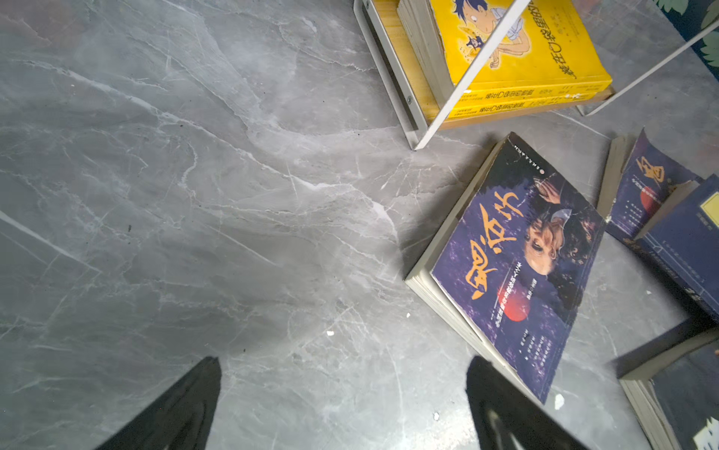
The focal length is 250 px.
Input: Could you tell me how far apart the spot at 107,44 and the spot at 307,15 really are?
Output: About 21.1 centimeters.
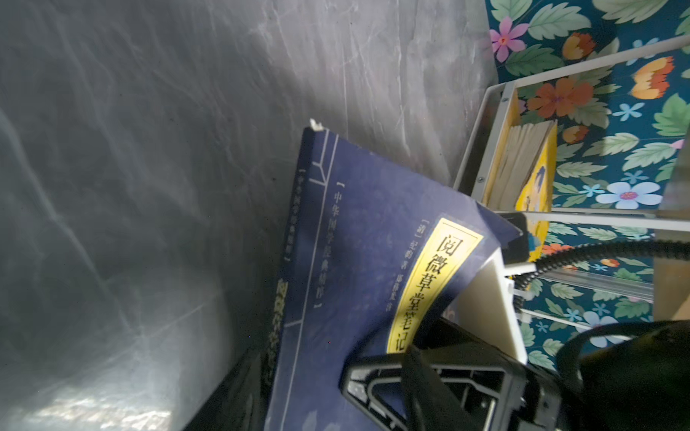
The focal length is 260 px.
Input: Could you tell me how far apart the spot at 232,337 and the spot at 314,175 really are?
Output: About 9.9 centimeters.
